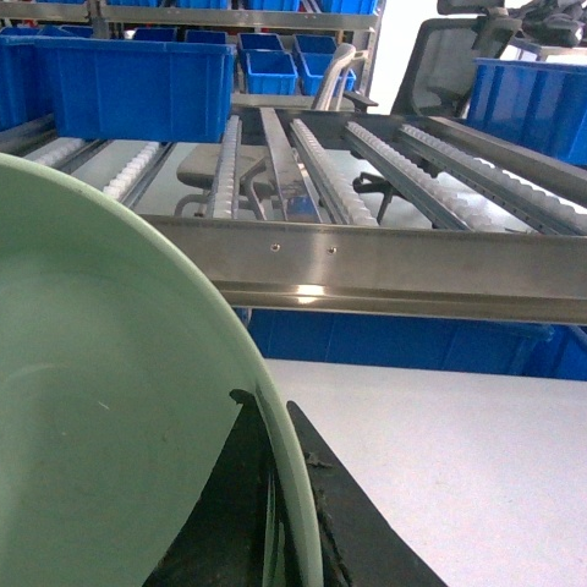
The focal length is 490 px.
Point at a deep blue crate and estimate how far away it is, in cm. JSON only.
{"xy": [193, 84], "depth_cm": 90.8}
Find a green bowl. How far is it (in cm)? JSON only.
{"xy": [36, 363], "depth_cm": 11.5}
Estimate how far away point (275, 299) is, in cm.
53.6
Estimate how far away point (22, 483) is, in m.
0.118
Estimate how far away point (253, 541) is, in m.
0.064
